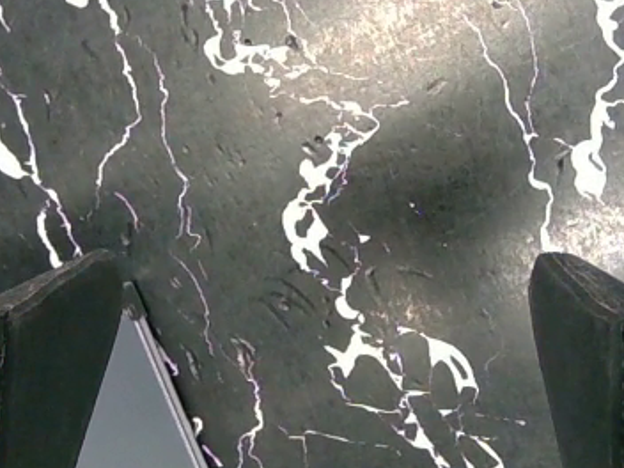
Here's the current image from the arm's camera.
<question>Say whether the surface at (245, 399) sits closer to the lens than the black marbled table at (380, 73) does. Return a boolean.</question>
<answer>False</answer>
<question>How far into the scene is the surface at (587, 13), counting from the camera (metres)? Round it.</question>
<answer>About 0.23 metres</answer>
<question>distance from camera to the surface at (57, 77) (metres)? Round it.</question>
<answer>About 0.27 metres</answer>
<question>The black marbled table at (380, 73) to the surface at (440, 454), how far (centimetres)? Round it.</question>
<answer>About 15 centimetres</answer>
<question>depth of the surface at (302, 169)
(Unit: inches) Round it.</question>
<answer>About 10 inches</answer>
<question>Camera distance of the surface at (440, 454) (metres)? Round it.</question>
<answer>About 0.28 metres</answer>
